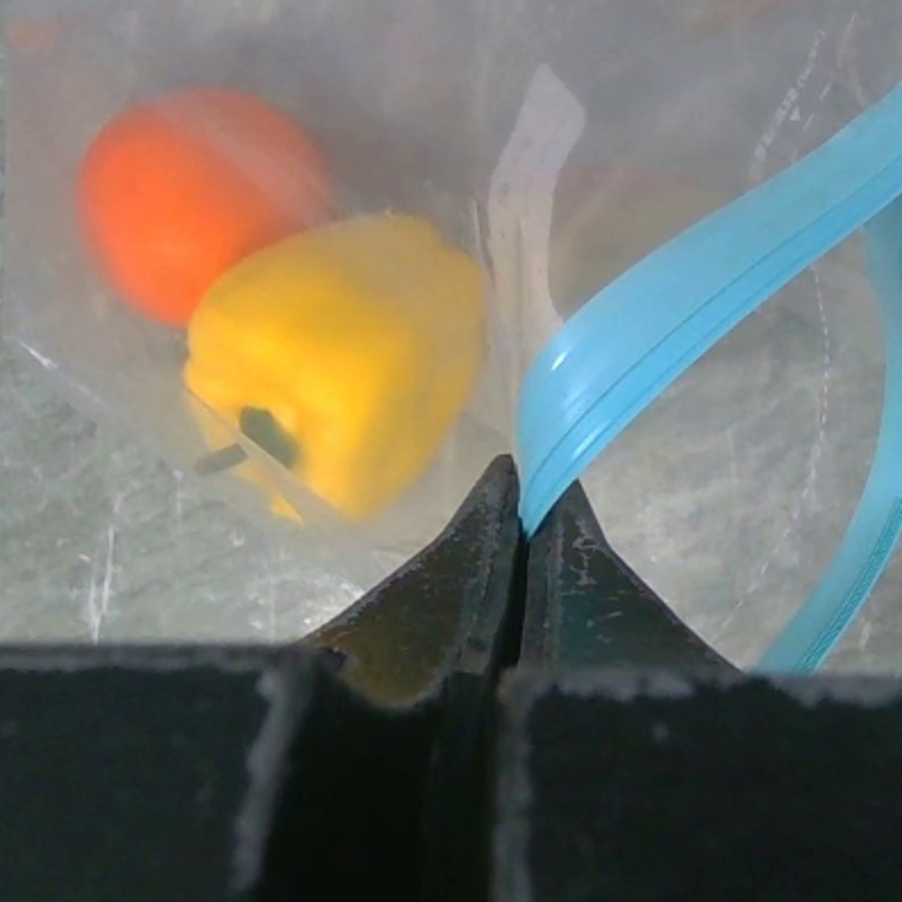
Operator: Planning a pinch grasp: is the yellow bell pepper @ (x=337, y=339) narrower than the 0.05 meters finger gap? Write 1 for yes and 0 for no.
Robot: 0
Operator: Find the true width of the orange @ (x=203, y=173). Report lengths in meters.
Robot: About 0.070 meters across.
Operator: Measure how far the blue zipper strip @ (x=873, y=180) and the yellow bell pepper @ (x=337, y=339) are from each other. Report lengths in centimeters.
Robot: Estimated: 16.2 centimeters.
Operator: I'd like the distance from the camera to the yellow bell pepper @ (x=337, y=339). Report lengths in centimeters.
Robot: Somewhere near 25.6 centimeters.
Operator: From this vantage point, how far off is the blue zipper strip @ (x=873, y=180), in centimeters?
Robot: Roughly 13.1 centimeters.
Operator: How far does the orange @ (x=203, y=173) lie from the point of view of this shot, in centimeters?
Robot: 27.6 centimeters or so.
